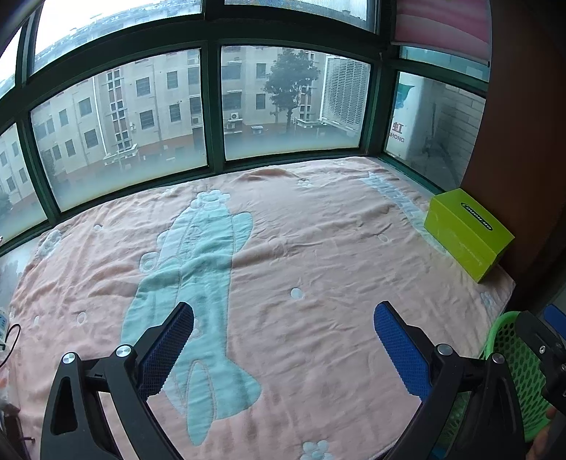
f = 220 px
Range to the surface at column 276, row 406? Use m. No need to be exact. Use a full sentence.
In camera coordinates, the surface at column 276, row 406 has a depth of 0.20 m.
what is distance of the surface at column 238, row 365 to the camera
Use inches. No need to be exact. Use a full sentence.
The surface at column 238, row 365 is at a depth of 9 in.
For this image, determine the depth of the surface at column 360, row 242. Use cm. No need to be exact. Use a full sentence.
The depth of the surface at column 360, row 242 is 43 cm.
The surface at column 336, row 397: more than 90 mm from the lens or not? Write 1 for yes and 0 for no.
1
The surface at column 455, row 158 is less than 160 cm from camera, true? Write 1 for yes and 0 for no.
1
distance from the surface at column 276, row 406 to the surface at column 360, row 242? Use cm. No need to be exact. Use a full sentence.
Between the surface at column 276, row 406 and the surface at column 360, row 242, the distance is 33 cm.
